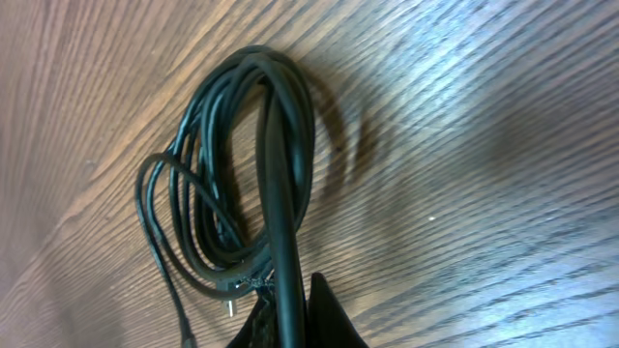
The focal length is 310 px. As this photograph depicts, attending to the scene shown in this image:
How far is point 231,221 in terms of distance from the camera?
0.576ft

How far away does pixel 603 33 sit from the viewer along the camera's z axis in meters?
0.094

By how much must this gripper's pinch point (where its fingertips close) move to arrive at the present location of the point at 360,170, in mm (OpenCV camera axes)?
(24, -36, 48)

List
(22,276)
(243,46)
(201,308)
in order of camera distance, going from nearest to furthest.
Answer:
1. (243,46)
2. (201,308)
3. (22,276)

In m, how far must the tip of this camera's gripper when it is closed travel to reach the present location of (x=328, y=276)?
0.074

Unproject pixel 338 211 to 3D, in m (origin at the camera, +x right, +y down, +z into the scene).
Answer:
(0.015, 0.019, 0.153)

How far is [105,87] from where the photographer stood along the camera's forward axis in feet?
0.722

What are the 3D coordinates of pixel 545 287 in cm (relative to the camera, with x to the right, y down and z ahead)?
(9.0, 4.4, 11.7)

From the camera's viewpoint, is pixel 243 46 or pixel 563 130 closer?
pixel 563 130

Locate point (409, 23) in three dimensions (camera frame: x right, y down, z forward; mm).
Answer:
(39, -57, 119)

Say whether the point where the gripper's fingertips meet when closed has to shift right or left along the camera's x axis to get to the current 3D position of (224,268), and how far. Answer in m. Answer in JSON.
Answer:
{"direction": "left", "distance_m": 0.045}

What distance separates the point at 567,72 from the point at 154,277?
0.276 meters

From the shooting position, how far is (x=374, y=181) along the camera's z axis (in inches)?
5.52

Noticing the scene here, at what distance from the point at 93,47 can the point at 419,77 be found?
0.721 ft

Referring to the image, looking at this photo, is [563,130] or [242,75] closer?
[563,130]

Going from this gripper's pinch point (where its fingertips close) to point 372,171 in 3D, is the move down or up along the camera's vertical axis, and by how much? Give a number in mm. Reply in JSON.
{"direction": "up", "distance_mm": 35}

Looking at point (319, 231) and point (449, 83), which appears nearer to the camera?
point (449, 83)

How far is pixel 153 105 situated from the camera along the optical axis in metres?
0.200

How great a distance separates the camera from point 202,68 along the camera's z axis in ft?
0.568

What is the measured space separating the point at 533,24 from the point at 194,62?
0.156 meters

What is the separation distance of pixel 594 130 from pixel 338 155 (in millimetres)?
91

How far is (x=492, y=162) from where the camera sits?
11.6cm

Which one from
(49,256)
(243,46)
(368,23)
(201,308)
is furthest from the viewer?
(49,256)

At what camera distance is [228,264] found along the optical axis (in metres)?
0.170

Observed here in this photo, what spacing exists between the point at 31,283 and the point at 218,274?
376mm

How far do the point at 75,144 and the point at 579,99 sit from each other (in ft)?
1.050

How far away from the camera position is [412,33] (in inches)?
4.69
